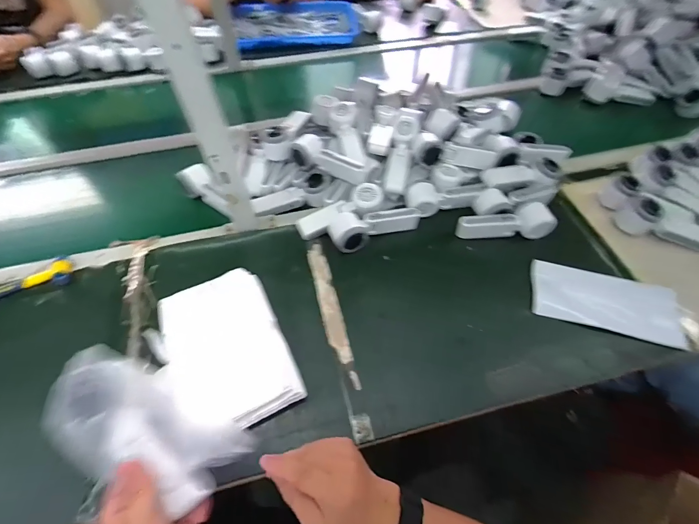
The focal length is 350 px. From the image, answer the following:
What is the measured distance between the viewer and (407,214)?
2.113 ft

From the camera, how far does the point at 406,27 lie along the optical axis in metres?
1.333

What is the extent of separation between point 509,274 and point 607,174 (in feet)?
1.145

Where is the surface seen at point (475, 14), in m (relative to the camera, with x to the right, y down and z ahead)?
(0.504, -0.987, 1.378)

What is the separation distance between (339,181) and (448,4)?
122.9cm

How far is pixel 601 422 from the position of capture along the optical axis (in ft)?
3.081

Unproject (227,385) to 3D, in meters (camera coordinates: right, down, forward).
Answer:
(-0.164, 0.166, 0.467)

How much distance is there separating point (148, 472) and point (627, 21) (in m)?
1.452

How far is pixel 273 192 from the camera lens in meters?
0.710

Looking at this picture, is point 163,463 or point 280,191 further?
point 280,191

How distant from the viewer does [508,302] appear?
59.5 centimetres

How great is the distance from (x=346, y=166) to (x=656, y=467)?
3.119 ft

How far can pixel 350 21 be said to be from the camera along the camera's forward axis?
1.188 m

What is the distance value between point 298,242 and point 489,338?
366 mm

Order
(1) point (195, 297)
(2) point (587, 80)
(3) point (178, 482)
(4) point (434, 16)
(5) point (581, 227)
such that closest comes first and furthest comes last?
(3) point (178, 482)
(1) point (195, 297)
(5) point (581, 227)
(2) point (587, 80)
(4) point (434, 16)

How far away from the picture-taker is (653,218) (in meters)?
0.593

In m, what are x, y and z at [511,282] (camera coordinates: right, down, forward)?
(0.286, 0.035, 0.609)

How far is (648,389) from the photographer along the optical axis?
0.741 metres

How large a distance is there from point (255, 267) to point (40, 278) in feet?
1.191

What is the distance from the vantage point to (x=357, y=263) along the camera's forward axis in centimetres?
65.8

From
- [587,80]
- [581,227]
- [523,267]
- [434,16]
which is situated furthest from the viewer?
[434,16]

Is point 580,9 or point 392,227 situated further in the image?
point 580,9
